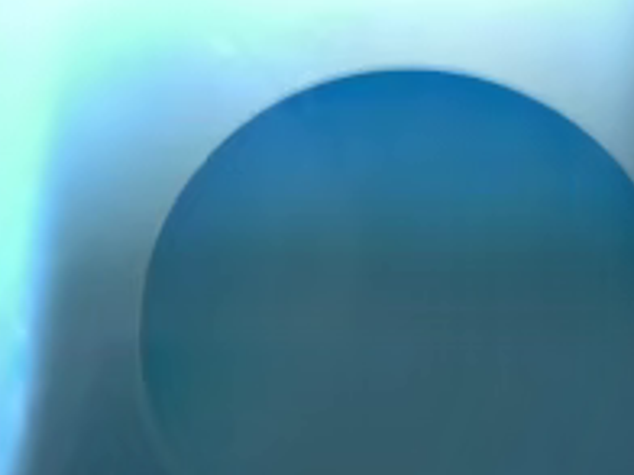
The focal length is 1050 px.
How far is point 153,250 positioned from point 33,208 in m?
0.01

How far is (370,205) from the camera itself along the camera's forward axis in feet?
0.28

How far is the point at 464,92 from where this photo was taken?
85mm

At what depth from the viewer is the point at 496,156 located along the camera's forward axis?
85 mm

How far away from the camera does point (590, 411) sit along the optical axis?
87 mm

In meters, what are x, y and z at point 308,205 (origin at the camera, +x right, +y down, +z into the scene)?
(0.000, -0.002, 0.087)

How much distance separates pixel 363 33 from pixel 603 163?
0.02m

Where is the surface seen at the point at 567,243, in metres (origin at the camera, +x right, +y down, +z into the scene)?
(0.021, 0.001, 0.086)

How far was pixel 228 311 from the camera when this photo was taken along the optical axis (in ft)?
0.29

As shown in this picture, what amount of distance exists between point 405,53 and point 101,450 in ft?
0.14

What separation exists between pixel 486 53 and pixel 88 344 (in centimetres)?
4.0

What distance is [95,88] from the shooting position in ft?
0.28

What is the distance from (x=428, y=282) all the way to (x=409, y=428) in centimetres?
1.3

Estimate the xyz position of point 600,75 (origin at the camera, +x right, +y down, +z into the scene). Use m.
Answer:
(0.023, -0.013, 0.084)

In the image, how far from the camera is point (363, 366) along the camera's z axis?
8.8 centimetres

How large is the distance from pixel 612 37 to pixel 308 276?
0.03m

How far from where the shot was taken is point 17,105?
0.09 metres

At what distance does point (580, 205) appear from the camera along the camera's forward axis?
0.281 feet
